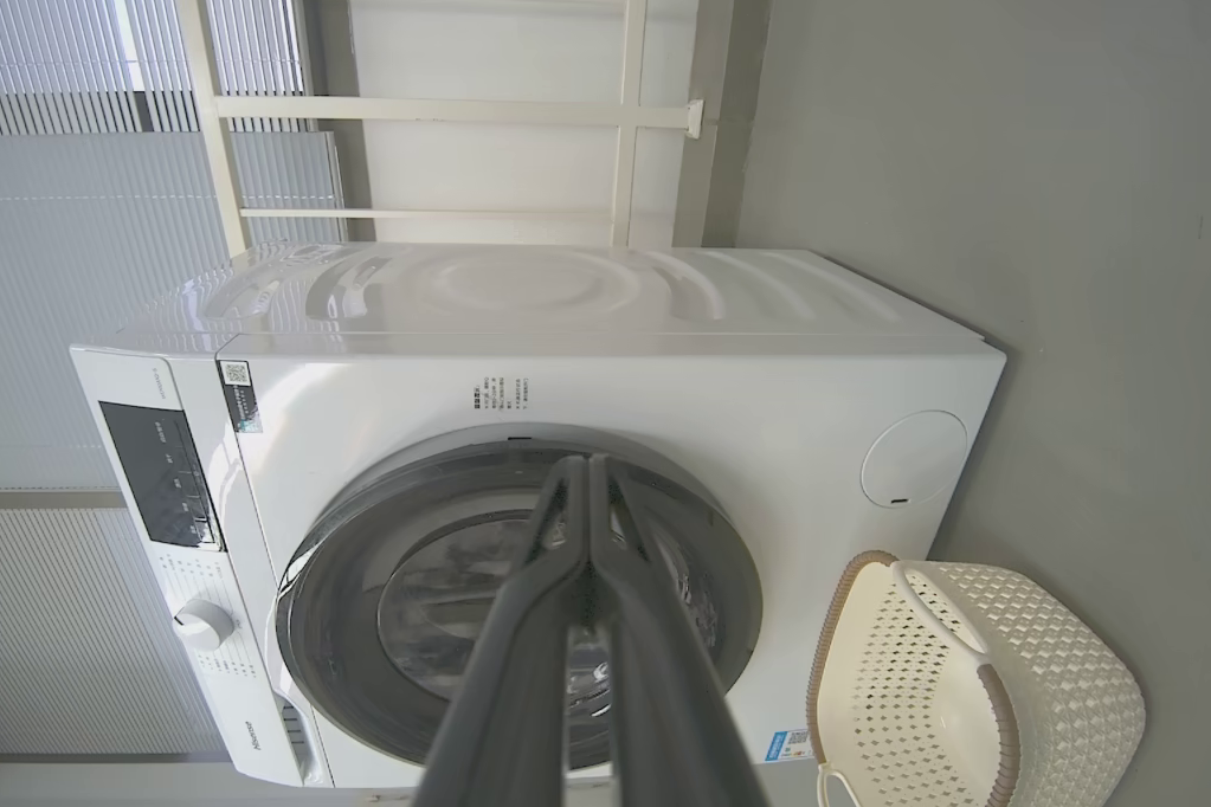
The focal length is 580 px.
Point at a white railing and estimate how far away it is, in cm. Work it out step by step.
Position in the image: (625, 116)
Opposite edges: (196, 105), (639, 94)
Apparent size = √((639 - 196)² + (105 - 94)²) = 443 px
Physical size ≈ 80.9 cm
Depth = focal length × physical size / apparent size = 580 × 80.9 / 443 = 105.9 cm
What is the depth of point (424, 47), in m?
1.085
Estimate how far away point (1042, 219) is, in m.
0.488
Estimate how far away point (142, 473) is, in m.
0.483
